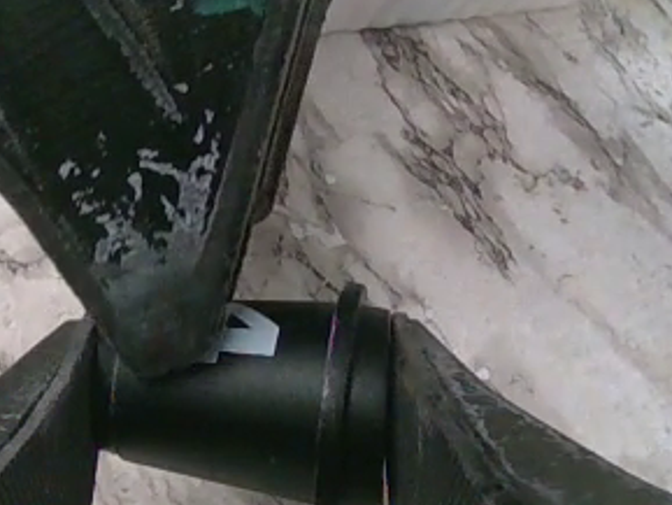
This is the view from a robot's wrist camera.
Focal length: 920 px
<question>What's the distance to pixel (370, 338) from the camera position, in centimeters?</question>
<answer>Close to 13.3 cm.</answer>
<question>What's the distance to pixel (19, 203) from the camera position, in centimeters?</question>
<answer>Close to 11.0 cm.</answer>
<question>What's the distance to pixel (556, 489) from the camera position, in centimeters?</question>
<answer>Close to 8.3 cm.</answer>
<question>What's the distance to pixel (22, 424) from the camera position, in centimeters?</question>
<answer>Close to 9.5 cm.</answer>
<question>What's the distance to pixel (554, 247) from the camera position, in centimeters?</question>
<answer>Close to 36.6 cm.</answer>
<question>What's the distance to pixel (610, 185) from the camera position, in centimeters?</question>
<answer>Close to 40.2 cm.</answer>
